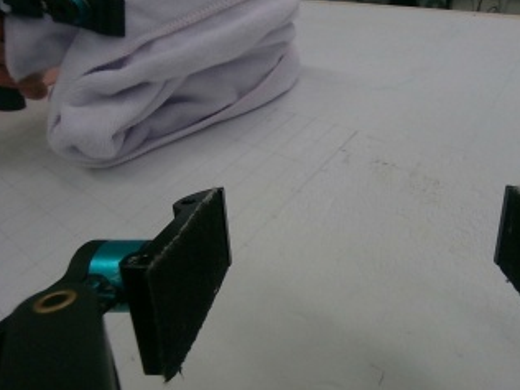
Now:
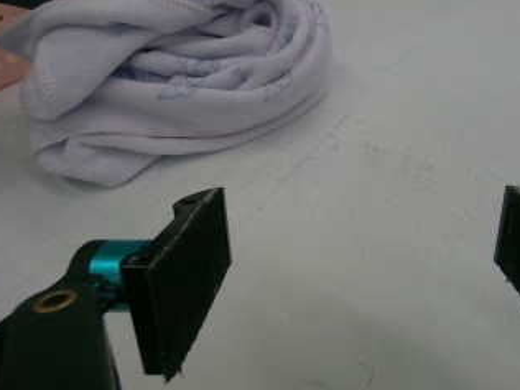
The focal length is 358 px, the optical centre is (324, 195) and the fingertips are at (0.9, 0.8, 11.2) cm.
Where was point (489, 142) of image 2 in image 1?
[493, 160]
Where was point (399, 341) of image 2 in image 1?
[407, 344]
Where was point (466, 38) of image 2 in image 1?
[470, 61]
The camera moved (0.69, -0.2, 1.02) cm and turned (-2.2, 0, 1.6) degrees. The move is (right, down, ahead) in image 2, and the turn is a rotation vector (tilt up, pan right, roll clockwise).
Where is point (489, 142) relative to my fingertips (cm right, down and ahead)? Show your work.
In image 1: (493, 160)
Lens distortion: small
Without the rotation = (493, 160) rotated by (2.2, 0, -1.6) degrees = (493, 141)
Disparity in x = 493 - 489 = 4 px, too small to triangulate
Depth by eye ≈ 21.0 cm
Right of the camera = (x - centre x) * depth / focal length = (489 - 324) * 21.0 / 358 = 9.7 cm
Down from the camera = (y - centre y) * depth / focal length = (142 - 195) * 21.0 / 358 = -3.1 cm
From the fingertips = (right, down, depth) - fingertips = (9.7, -3.1, 21.0) - (0.9, 0.8, 11.2) = (8.8, -3.9, 9.8) cm
Between the fingers? no
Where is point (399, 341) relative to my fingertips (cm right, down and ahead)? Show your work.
In image 1: (407, 344)
Lens distortion: small
Without the rotation = (407, 344) rotated by (2.2, 0, -1.6) degrees = (410, 326)
Disparity in y = 326 - 341 = -15 px
Pixels from centre = 326 - 195 = 131 px
Depth = (focal length * move down - pixels from centre * move ahead) / disparity = (358 * (-0.2) - 131 * 1.02) / (-15) = (-71.6 - 133.62) / (-15) = -205.22 / (-15) = 13.7 cm
Right of the camera = (x - centre x) * depth / focal length = (399 - 324) * 13.7 / 358 = 2.9 cm
Down from the camera = (y - centre y) * depth / focal length = (341 - 195) * 13.7 / 358 = 5.6 cm
From the fingertips = (right, down, depth) - fingertips = (2.9, 5.6, 13.7) - (0.9, 0.8, 11.2) = (2.0, 4.8, 2.5) cm
Between the fingers? no
